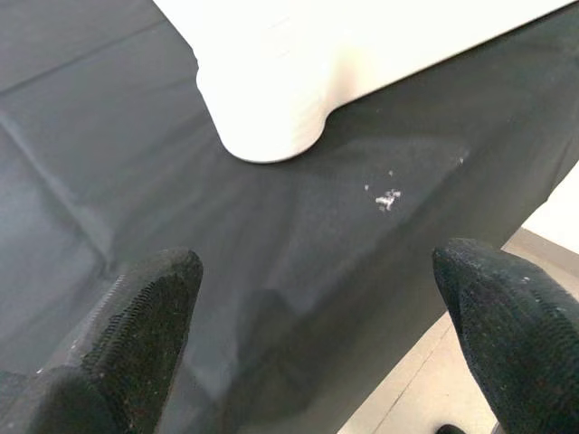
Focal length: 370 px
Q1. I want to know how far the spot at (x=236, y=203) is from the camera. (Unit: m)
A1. I'd estimate 0.181 metres.

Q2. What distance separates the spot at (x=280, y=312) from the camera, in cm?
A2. It's roughly 15.0 centimetres from the lens.

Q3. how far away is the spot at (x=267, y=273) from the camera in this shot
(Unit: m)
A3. That's 0.159 metres.

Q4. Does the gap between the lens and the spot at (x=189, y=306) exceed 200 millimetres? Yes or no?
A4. no

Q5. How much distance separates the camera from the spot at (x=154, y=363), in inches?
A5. Its depth is about 2.8 inches.

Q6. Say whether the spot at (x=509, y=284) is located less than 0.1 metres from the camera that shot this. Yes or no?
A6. yes

